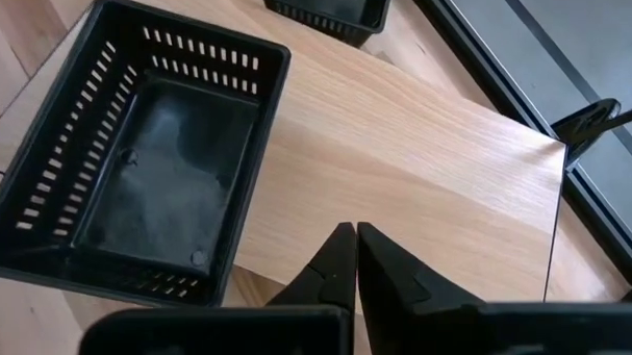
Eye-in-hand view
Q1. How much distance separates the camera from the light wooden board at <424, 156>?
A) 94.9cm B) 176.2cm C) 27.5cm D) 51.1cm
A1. C)

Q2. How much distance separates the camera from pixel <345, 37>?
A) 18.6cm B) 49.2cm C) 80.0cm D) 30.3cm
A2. D)

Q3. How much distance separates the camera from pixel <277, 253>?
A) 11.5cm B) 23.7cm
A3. B)

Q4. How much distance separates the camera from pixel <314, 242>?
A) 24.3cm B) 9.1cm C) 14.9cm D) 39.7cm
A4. A)

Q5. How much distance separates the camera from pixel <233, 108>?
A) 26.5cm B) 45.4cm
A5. A)

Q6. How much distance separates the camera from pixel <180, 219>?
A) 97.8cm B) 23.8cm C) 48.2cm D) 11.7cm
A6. B)

